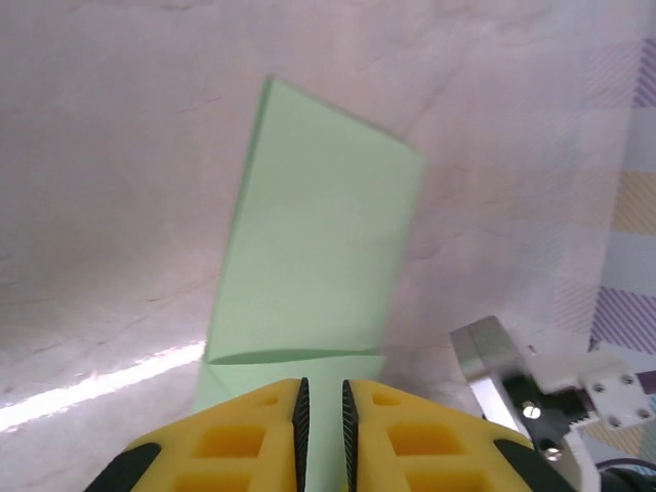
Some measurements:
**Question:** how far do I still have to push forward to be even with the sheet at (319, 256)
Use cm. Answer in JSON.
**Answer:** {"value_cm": 8.2}

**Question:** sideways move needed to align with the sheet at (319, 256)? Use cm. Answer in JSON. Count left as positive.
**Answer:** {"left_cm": 0.2}

